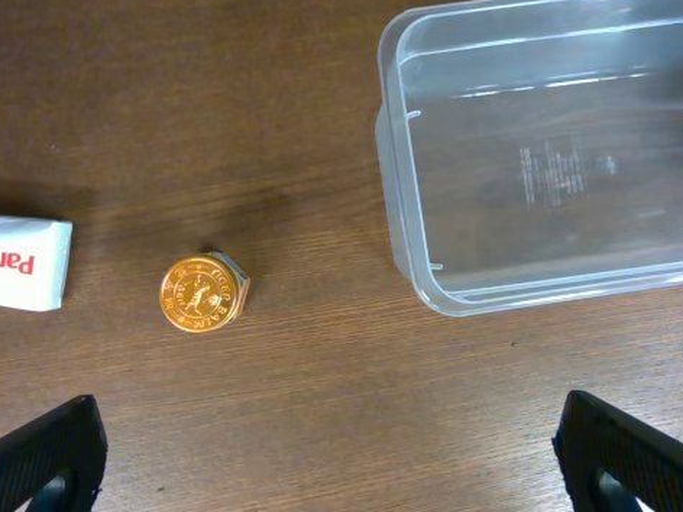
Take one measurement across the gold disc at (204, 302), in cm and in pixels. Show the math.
Physical size ≈ 3.9 cm
Edge pixels: (204, 253), (204, 331)
Size in pixels = 331 - 253 = 78 px
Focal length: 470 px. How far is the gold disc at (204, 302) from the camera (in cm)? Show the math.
Depth = focal length · physical size / size in pixels = 470 · 3.9 / 78 = 23.5 cm
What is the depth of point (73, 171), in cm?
28.7
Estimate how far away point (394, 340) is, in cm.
29.4
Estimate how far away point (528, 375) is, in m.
0.298
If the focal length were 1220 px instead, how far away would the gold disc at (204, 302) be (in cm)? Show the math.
Depth = focal length · physical size / size in pixels = 1220 · 3.9 / 78 = 61.0 cm
